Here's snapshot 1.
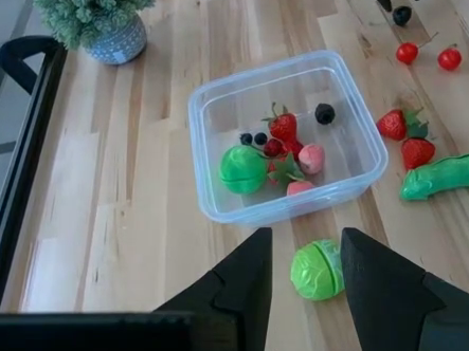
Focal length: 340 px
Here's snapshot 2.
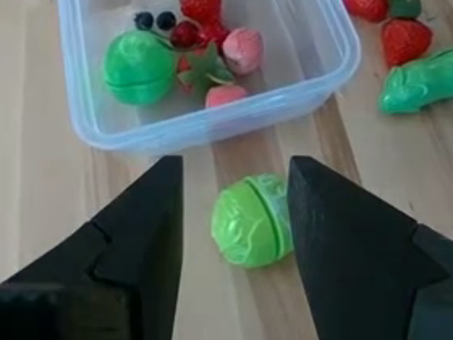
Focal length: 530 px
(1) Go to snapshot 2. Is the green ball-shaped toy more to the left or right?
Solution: left
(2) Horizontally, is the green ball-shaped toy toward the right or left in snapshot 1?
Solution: right
